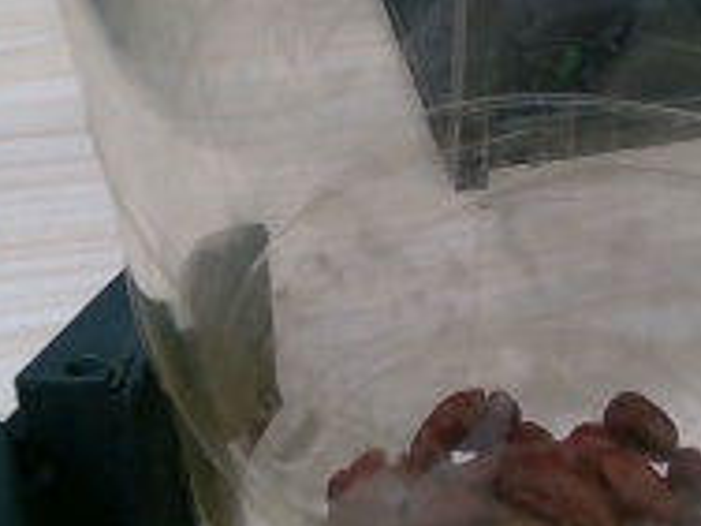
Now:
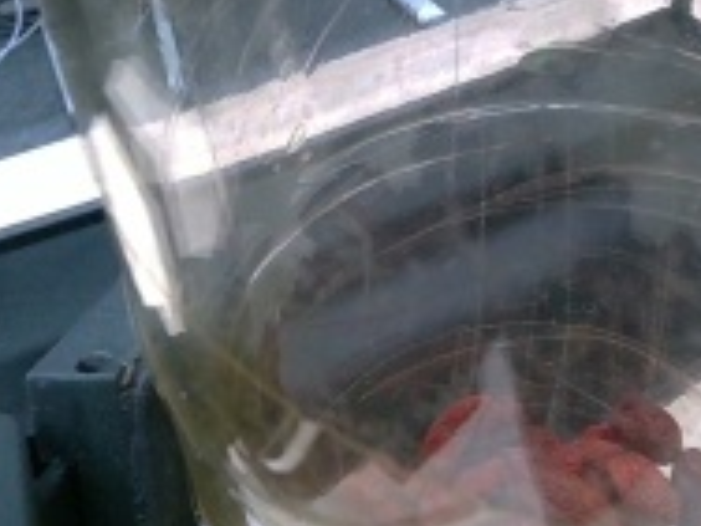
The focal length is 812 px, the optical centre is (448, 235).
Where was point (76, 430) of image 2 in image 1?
on the gripper
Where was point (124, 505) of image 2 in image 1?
on the gripper
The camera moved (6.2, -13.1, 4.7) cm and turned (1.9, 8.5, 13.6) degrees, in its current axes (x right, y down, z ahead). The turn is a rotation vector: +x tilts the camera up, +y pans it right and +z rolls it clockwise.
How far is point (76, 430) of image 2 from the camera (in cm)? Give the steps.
In image 1: it moves with the camera, so can't triangulate
Depth by eye ≈ 7.2 cm
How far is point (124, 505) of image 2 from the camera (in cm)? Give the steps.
In image 1: it moves with the camera, so can't triangulate
Depth by eye ≈ 7.3 cm
